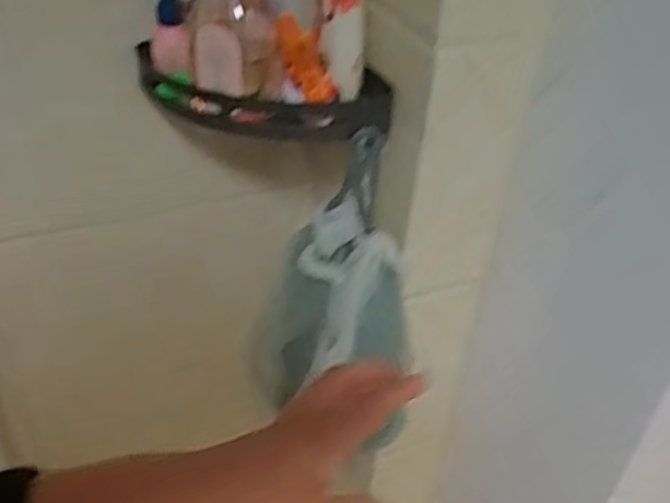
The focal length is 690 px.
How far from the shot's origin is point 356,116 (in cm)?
68.3

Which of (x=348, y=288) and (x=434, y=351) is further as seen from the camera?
(x=434, y=351)

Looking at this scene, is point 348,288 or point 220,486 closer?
point 220,486

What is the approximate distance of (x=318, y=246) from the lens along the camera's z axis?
70.6cm

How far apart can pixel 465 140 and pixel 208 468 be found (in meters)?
0.41

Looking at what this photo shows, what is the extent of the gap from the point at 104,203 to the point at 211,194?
0.454 feet

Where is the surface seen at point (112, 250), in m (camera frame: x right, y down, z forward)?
(-0.311, -0.001, 0.973)

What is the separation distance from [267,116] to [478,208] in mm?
237

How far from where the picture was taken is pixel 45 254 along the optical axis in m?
0.89

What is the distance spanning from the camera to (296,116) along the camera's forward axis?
687 millimetres

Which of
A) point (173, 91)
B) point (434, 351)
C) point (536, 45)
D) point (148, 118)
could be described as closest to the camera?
point (536, 45)

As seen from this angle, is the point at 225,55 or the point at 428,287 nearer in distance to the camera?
the point at 225,55

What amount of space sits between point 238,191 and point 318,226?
24.4cm

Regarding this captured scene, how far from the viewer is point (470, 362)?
84.1cm

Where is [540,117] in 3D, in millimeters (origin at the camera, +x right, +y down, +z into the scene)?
(195, -127, 650)

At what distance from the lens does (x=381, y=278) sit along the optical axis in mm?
681

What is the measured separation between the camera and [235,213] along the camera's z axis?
3.123 ft

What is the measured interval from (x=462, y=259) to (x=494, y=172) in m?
0.12

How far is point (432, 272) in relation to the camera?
30.53 inches

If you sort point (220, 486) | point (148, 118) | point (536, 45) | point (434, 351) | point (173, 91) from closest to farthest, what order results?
point (220, 486), point (536, 45), point (173, 91), point (148, 118), point (434, 351)

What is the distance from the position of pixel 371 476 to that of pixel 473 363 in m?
0.26

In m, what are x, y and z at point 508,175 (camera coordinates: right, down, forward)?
(0.176, -0.077, 0.696)

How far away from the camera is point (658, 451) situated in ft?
2.15
